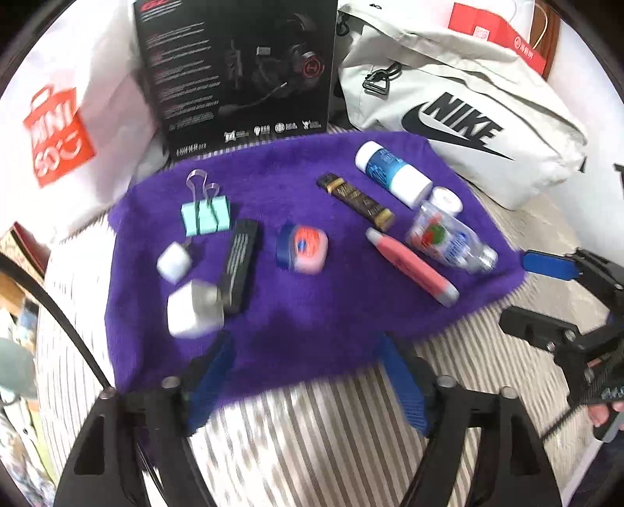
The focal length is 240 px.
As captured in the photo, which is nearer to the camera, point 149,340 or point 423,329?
point 149,340

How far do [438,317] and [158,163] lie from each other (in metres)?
0.341

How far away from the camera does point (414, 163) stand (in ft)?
0.763

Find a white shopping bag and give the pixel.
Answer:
[59, 129]

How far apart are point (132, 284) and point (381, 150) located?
253 mm

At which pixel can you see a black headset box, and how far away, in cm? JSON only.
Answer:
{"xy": [238, 70], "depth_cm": 18.0}

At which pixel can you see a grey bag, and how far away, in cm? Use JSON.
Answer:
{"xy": [468, 117], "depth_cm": 18.4}

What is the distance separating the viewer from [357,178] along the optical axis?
231 mm

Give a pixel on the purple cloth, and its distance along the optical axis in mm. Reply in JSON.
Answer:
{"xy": [312, 332], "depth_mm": 157}

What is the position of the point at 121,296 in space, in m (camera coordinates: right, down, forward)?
(-0.138, 0.019, 0.136)

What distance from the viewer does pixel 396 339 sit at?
0.101m

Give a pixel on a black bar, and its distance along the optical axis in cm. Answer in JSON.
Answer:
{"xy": [240, 269], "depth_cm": 16.6}

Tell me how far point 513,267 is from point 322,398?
0.191 metres

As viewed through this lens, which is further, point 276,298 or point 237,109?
point 237,109

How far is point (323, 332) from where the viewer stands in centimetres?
15.7

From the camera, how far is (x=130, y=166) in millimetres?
197

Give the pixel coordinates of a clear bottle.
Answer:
(449, 238)

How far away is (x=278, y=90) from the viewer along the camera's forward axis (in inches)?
8.47

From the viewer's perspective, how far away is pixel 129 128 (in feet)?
0.544

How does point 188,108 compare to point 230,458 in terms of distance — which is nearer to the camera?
point 230,458

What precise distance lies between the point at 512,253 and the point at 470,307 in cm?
8.1

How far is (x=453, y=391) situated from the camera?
63 mm

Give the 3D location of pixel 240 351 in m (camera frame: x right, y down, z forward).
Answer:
(-0.045, 0.054, 0.148)
